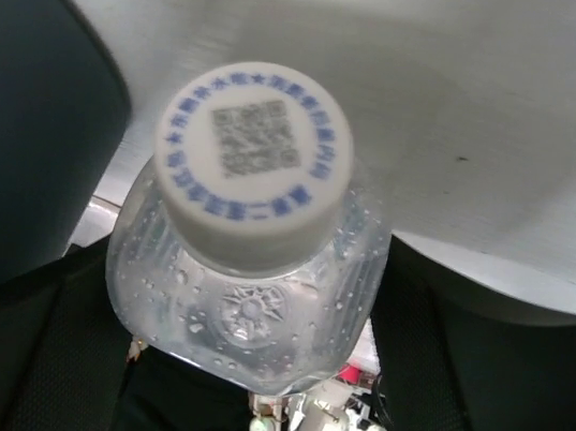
Quick sanity check: is the short bottle at [248, 248] closer than 10 cm to the end effector tips? Return a boolean.
=> true
